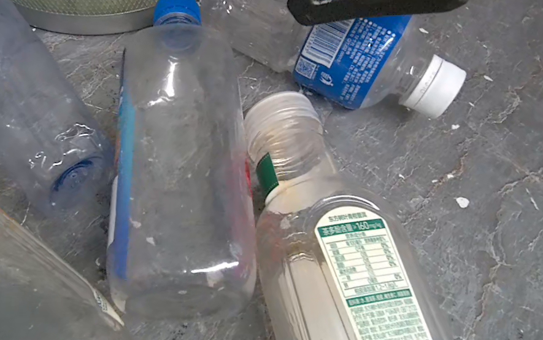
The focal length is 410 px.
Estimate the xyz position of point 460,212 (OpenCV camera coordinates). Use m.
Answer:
(0.108, 0.024, 0.276)

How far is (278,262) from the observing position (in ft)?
0.588

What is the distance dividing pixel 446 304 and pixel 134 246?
172mm

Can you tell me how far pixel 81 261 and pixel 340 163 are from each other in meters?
0.165

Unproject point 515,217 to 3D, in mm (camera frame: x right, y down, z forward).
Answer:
(140, 27, 284)

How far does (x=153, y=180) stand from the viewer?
0.170 meters

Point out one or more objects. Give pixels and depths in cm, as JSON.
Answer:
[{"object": "blue-labelled bottle", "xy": [351, 59], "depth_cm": 25.6}, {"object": "blue-capped bottle", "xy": [177, 171], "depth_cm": 17.5}]

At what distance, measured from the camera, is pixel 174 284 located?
154 mm

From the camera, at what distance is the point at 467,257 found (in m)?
0.261

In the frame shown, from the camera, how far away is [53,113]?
0.183 metres

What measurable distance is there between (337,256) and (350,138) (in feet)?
0.418

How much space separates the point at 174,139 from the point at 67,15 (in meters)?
0.155

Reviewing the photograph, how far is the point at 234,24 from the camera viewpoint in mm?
274

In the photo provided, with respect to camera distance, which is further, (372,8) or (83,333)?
(372,8)

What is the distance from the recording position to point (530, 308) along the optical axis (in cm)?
25.4

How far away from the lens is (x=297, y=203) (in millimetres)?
190

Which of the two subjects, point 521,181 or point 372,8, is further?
point 521,181

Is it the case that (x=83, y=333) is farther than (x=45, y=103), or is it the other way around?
(x=45, y=103)
